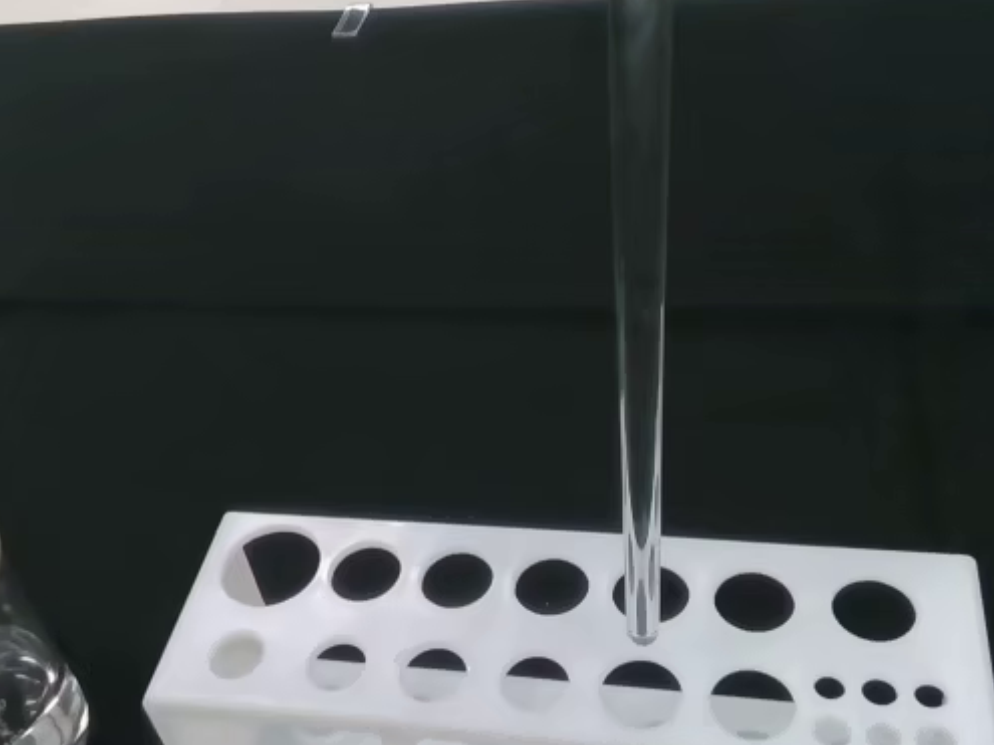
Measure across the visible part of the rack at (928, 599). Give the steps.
Real size ≈ 22.4 cm
Opposite edges: (163, 651), (988, 651)
Size in pixels = 988 - 163 = 825 px
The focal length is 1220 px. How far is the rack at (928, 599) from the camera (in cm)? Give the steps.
Distance = focal length × real size / size in pixels = 1220 × 22.4 / 825 = 33.1 cm
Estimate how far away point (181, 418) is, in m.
0.569
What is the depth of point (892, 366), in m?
0.531
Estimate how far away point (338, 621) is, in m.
0.355
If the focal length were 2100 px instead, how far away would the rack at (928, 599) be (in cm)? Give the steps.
Distance = focal length × real size / size in pixels = 2100 × 22.4 / 825 = 57.0 cm
